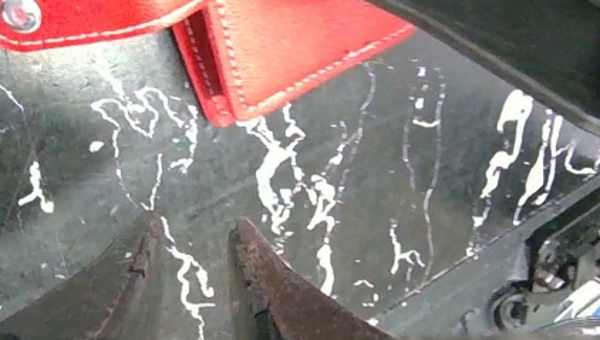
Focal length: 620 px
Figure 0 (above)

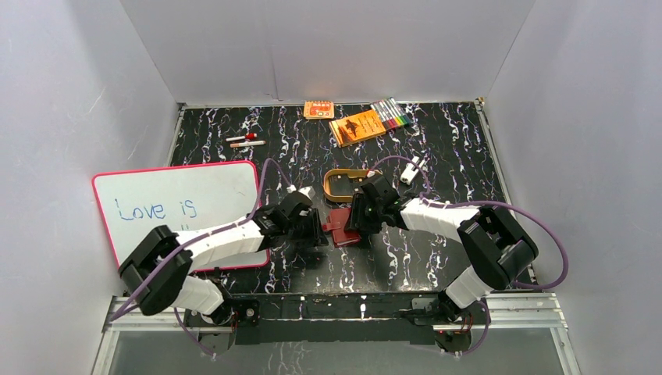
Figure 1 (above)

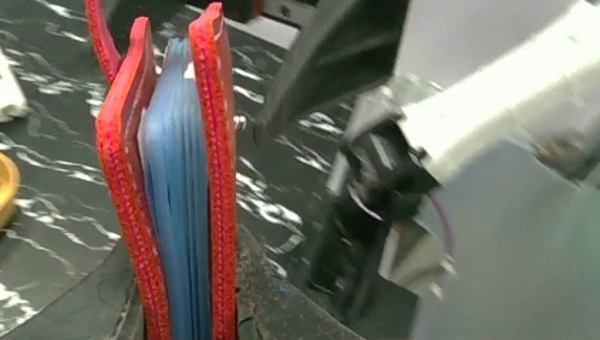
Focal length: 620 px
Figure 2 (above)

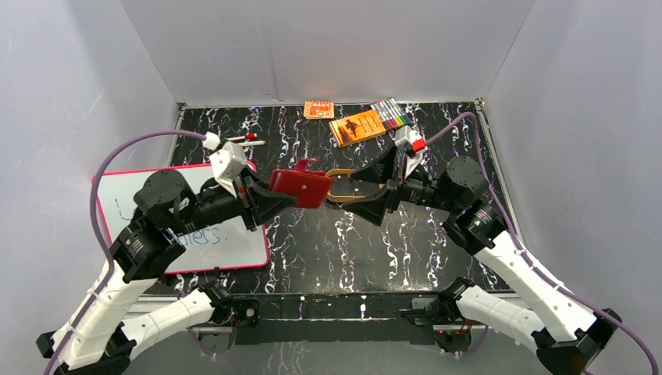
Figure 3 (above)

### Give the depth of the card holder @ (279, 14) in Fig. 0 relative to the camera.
6.3 inches

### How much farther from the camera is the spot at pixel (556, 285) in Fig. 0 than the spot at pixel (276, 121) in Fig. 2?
6.5 inches

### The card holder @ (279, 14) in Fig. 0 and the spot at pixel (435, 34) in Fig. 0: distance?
1.5 inches

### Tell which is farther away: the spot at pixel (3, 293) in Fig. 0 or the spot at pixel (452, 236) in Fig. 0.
the spot at pixel (452, 236) in Fig. 0

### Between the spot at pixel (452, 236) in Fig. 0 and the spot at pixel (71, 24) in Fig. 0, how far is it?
9.1 inches

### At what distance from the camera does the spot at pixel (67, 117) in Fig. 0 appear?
6.0 inches

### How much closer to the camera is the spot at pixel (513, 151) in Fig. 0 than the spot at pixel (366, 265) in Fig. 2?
13.5 inches

